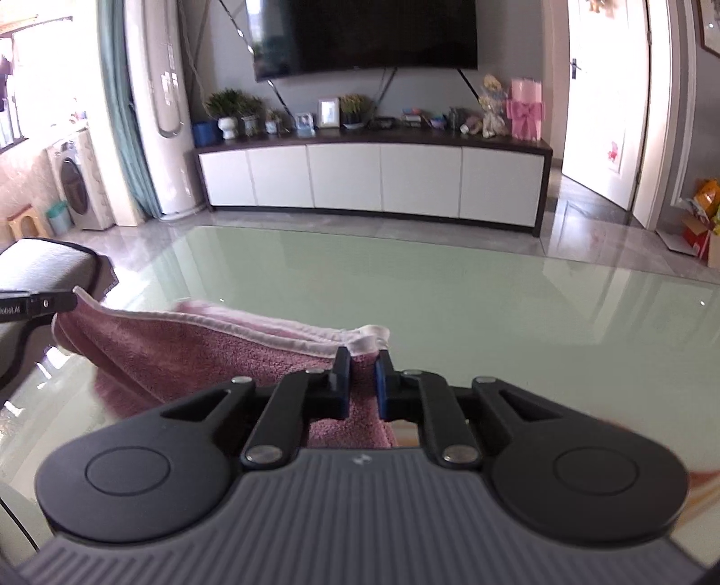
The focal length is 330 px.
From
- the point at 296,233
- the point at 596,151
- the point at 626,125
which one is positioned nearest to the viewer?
the point at 296,233

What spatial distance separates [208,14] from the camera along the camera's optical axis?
1558mm

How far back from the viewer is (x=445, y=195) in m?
1.556

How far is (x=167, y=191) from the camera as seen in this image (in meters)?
1.948

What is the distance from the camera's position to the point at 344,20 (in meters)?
1.372

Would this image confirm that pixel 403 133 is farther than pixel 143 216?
No

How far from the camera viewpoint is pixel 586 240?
1.401m

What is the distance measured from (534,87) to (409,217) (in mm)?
942

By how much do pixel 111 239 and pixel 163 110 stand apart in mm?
986

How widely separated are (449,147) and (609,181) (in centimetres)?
133.4

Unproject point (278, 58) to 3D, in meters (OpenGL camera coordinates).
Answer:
(-0.473, 1.266, -1.577)

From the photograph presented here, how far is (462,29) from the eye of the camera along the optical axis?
1250mm

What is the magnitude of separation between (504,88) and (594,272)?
1456 mm

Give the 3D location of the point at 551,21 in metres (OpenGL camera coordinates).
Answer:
(0.979, 1.335, -1.130)

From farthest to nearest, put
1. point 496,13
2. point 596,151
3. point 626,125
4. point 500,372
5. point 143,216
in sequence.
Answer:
point 143,216
point 596,151
point 626,125
point 496,13
point 500,372

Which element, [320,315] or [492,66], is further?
[492,66]

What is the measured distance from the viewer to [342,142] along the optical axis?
1552mm

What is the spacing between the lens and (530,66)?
1.316 meters

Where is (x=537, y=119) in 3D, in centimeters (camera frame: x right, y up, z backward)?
(83.7, 77.0, -132.2)

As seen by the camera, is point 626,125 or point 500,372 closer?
point 500,372

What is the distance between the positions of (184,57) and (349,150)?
58.03 inches

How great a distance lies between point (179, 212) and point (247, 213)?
552 millimetres

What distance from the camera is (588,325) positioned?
30.4 cm
